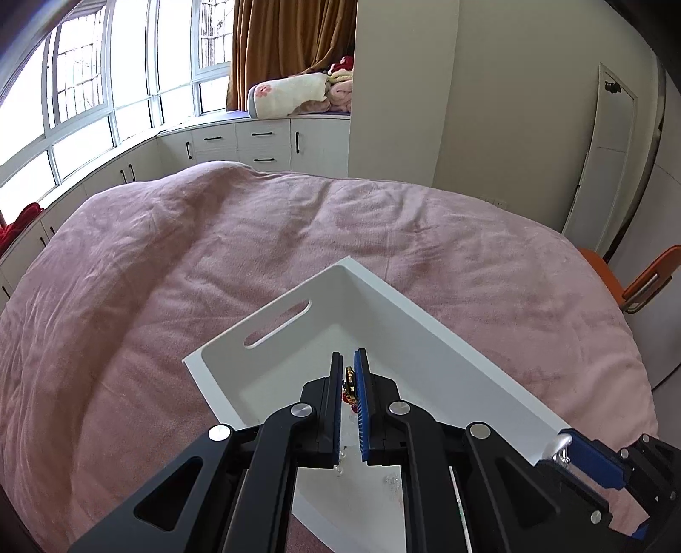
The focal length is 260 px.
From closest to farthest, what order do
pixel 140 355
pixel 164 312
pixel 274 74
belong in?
pixel 140 355 → pixel 164 312 → pixel 274 74

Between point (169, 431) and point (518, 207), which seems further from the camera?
point (518, 207)

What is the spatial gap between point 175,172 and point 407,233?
6.118 ft

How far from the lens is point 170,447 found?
190 mm

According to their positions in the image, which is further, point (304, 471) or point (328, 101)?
point (328, 101)

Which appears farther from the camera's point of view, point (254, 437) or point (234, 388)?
point (234, 388)

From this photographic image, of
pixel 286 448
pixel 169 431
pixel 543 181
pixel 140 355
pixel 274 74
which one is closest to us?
pixel 286 448

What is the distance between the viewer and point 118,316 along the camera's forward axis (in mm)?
270

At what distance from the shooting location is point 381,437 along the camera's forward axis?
0.071 meters

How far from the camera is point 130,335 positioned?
0.872 feet

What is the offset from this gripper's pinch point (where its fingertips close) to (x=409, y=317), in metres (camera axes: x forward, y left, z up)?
(0.090, -0.058, 0.014)

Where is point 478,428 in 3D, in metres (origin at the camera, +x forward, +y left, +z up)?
(0.066, -0.042, -0.042)

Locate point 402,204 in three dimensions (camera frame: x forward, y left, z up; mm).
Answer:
(533, -130, 192)

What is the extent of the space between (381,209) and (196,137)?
1.571 m

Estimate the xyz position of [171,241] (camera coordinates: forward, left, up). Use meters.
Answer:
(0.380, 0.301, 0.092)

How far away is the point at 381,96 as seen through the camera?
0.811m

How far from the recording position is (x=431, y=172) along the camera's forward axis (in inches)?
39.88

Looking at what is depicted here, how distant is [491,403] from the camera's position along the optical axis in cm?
18.9

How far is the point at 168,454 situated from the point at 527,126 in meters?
1.486

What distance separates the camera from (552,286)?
0.379m

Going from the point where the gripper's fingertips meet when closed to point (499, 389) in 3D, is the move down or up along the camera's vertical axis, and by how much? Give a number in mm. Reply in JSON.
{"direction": "down", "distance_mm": 43}

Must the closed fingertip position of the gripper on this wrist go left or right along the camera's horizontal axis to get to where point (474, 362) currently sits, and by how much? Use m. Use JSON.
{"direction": "right", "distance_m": 0.107}

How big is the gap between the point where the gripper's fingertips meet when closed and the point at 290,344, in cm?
16.3

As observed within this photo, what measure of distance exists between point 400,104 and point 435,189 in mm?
529

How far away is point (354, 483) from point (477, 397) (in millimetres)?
142

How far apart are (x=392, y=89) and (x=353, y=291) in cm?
96.6

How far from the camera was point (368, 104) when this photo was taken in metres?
0.844
